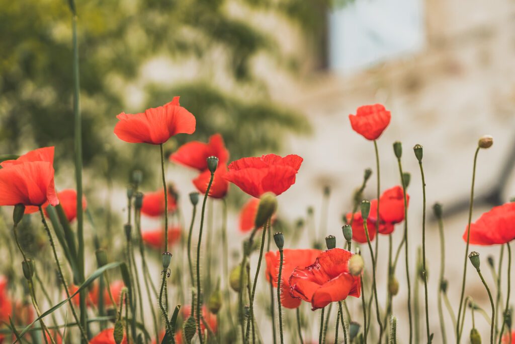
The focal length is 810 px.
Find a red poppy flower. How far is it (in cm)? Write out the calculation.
Pixel: (155, 124)
Opposite edges: (114, 131), (193, 117)
Apparent size = √((193 − 114)² + (131 − 117)²) = 80 px
Real size ≈ 6.2 cm
Depth = focal length × real size / apparent size = 810 × 6.2 / 80 = 62.8 cm
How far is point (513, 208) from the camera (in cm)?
62.6
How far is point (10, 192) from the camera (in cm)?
59.1
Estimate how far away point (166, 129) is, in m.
0.62
